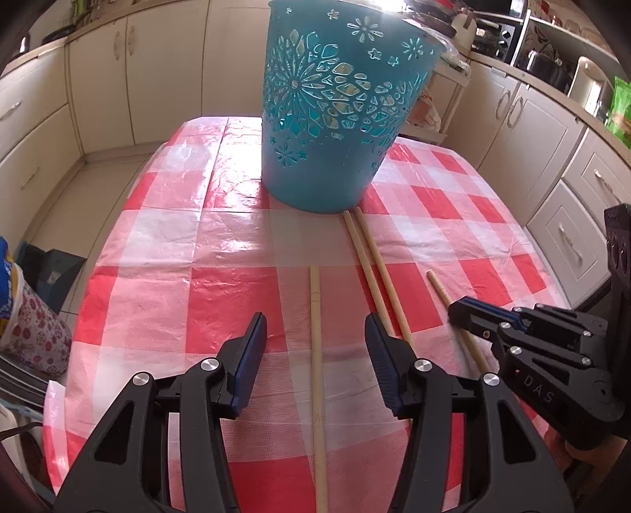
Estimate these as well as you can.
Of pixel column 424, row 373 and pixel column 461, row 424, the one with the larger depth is pixel column 461, row 424.
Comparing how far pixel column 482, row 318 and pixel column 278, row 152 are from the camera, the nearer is pixel column 482, row 318.
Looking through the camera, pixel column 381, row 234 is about 0.199 m away.
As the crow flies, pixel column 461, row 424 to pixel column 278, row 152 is 0.227 m.
